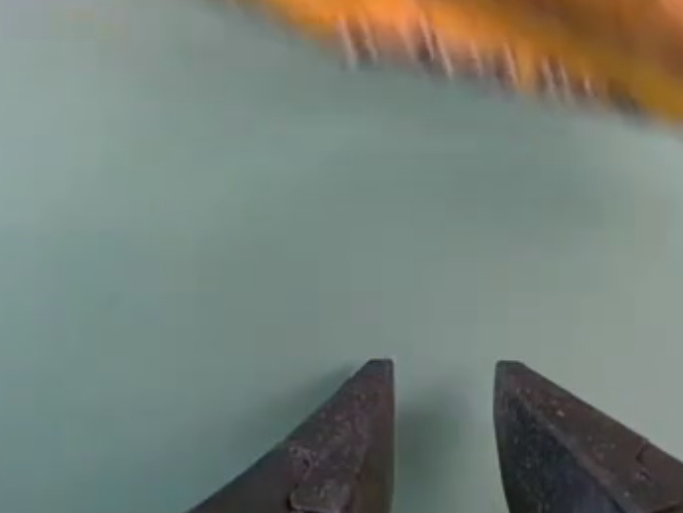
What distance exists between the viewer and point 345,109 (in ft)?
0.408

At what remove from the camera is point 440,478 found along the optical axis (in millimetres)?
109

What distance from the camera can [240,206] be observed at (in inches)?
4.41

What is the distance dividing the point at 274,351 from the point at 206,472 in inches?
0.84

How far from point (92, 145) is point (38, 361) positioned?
0.116 feet

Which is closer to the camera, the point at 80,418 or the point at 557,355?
the point at 80,418

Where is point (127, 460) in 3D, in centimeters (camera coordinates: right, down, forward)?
(-3.1, 3.0, 9.5)

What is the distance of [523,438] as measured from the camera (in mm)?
85

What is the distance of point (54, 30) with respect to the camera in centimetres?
11.1

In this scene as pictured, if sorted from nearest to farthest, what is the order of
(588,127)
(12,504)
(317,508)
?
(317,508), (12,504), (588,127)

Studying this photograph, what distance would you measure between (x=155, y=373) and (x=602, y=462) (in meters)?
0.066

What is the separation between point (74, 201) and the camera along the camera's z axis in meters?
0.104

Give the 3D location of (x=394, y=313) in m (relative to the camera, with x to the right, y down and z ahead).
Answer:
(0.010, 0.010, 0.115)

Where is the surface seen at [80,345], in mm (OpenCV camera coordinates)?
(-39, 13, 98)

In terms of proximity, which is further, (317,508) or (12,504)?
(12,504)

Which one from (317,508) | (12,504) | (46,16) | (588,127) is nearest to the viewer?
(317,508)

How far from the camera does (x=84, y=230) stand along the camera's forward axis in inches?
4.05

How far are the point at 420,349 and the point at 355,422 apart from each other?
1.50 inches

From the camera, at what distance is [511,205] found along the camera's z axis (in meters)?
0.130

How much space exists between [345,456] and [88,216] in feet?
0.195

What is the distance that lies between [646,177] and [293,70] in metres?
0.085

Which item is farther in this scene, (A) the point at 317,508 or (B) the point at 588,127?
(B) the point at 588,127

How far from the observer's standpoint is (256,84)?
0.120 m
